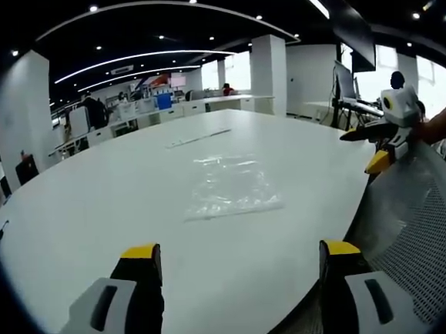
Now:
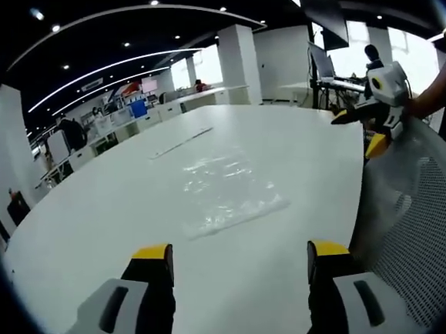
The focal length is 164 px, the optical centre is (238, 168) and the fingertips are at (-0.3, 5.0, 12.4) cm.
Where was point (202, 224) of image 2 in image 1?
[200, 210]
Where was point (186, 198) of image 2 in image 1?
[191, 186]
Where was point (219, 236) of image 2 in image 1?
[212, 223]
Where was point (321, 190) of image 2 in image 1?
[320, 199]
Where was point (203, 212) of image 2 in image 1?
[205, 200]
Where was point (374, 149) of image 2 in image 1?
[375, 165]
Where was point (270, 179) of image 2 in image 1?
[274, 182]
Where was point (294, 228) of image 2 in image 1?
[288, 228]
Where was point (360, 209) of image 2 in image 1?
[356, 220]
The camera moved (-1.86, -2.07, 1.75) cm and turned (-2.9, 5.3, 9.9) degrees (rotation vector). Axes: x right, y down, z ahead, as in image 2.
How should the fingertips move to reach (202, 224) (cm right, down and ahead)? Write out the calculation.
Match in image 1: (200, 210)
Lens distortion: too large to triangulate
Estimated depth ≈ 24.9 cm
Right of the camera ≈ -5.8 cm
Down from the camera ≈ 9.1 cm
Offset = (right, down, depth) - fingertips = (-5.8, 9.1, 24.9) - (-0.3, 5.0, 12.4) = (-5.5, 4.1, 12.5) cm
If I closed now, would that point be between the fingertips? no
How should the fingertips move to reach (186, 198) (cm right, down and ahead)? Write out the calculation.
Match in image 1: (191, 186)
Lens distortion: too large to triangulate
Estimated depth ≈ 31.0 cm
Right of the camera ≈ -10.5 cm
Down from the camera ≈ 6.0 cm
Offset = (right, down, depth) - fingertips = (-10.5, 6.0, 31.0) - (-0.3, 5.0, 12.4) = (-10.2, 1.0, 18.6) cm
If I closed now, would that point be between the fingertips? no
